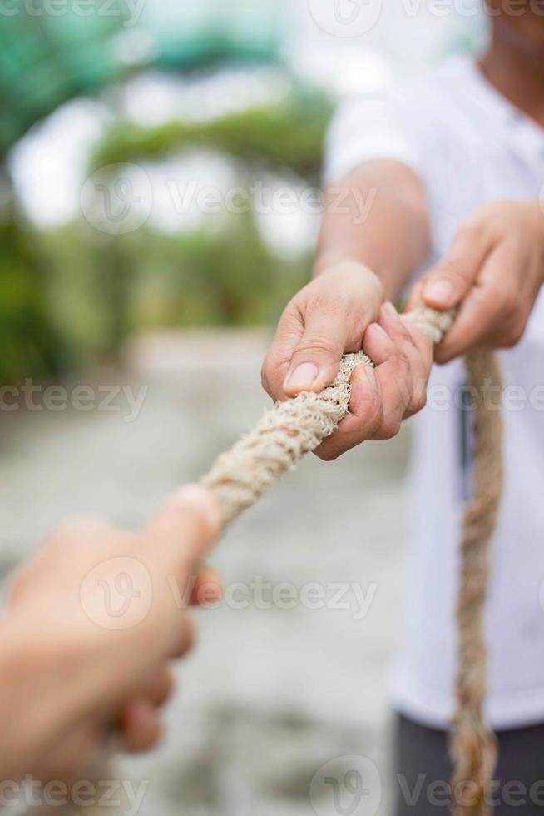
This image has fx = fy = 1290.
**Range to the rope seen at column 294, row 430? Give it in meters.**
1.049 m

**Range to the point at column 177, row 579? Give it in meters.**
0.873 m

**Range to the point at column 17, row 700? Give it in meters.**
0.801 m

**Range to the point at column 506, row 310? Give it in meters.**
1.305 m

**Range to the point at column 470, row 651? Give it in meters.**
1.425 m

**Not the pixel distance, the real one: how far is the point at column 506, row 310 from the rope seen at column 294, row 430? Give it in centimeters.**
35.7 cm

